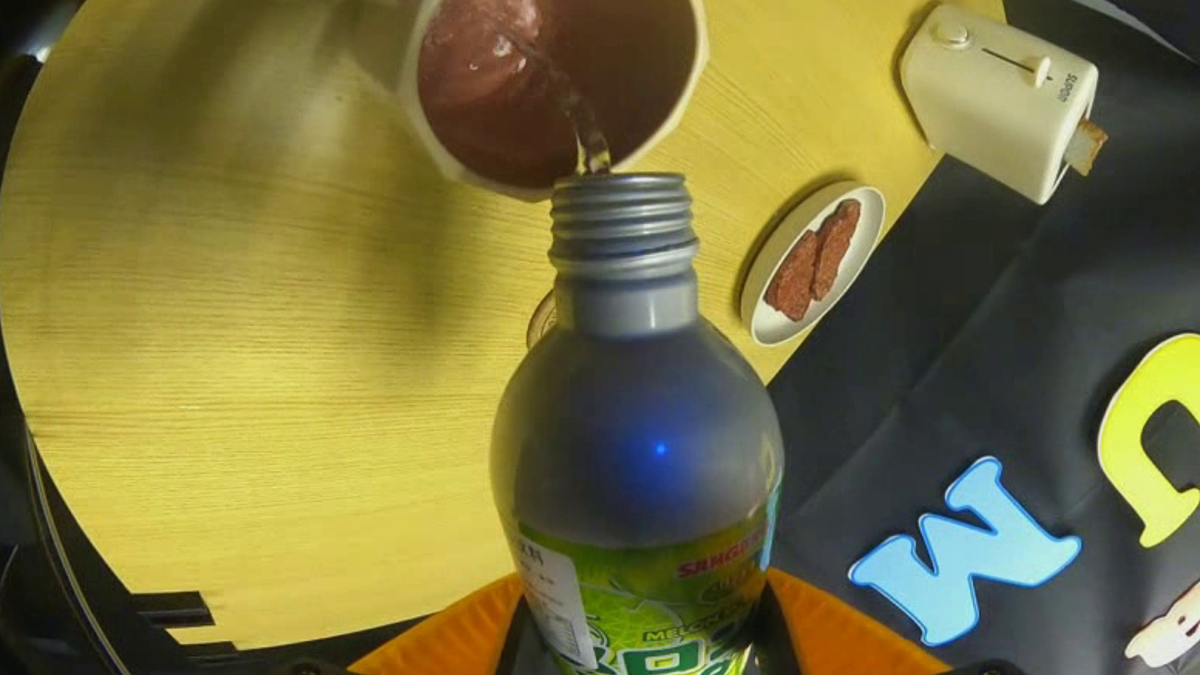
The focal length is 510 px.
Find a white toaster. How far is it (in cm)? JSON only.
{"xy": [998, 101], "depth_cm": 28.0}
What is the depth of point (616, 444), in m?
0.084
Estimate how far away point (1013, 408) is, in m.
0.592
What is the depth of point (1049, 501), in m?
0.560
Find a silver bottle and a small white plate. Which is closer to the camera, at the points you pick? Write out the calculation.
Silver bottle: pixel (637, 419), depth ≈ 8.5 cm
Small white plate: pixel (771, 325), depth ≈ 51.6 cm
Depths: 8.5 < 51.6
Closer to the camera: silver bottle
